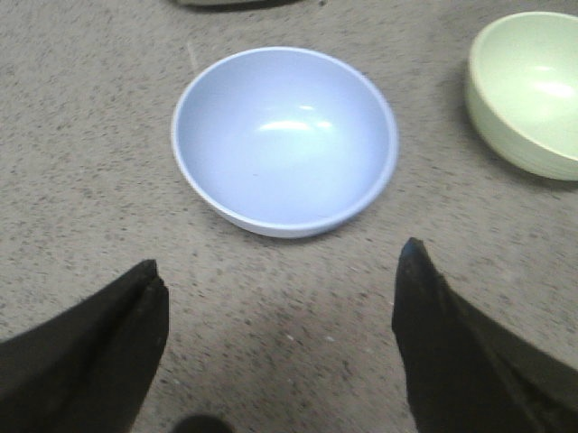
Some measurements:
Pixel (117, 121) or pixel (560, 349), farther from camera?
pixel (117, 121)
Pixel (47, 376) or pixel (260, 191), farther from camera?
pixel (260, 191)
Pixel (349, 107) or pixel (231, 377), farther from camera?
pixel (349, 107)
